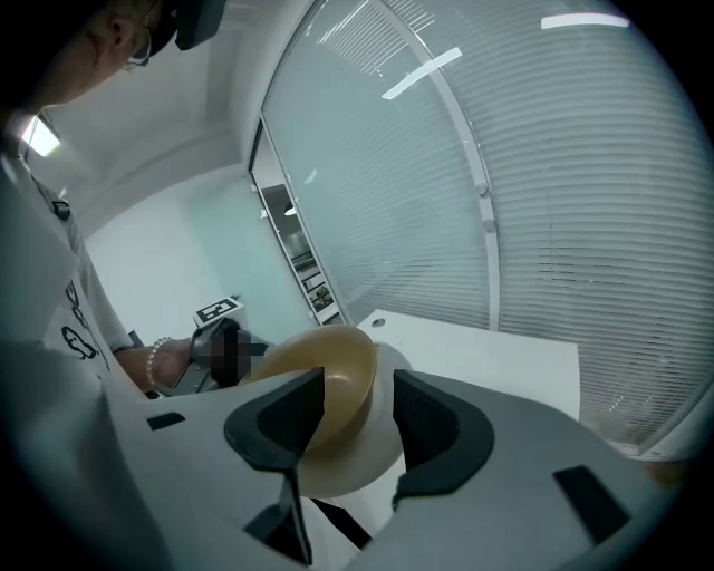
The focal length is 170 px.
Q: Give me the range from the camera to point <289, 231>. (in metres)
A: 2.71 m
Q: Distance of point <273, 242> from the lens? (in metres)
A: 1.88 m
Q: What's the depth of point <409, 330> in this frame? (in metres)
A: 0.63 m
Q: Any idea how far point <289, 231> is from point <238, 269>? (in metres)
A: 1.28 m
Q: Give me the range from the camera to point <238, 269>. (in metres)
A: 1.68 m
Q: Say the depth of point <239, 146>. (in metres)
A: 1.41 m
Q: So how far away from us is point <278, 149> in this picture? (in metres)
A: 0.97 m
